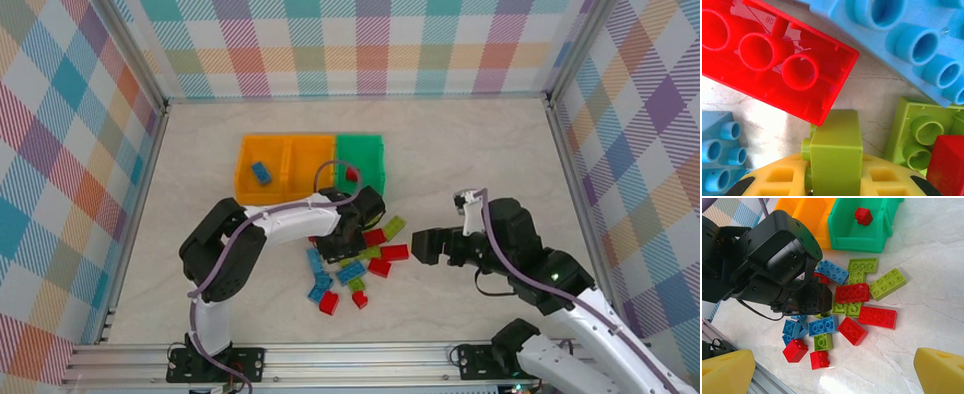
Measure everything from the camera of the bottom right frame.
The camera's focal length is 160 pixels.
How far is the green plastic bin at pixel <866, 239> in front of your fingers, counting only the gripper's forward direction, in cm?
26.9 cm

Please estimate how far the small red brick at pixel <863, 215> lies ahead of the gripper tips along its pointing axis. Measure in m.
0.331 m

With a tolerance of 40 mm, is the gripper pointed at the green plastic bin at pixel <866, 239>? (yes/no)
No

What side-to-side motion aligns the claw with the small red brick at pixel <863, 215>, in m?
Right: 0.069 m

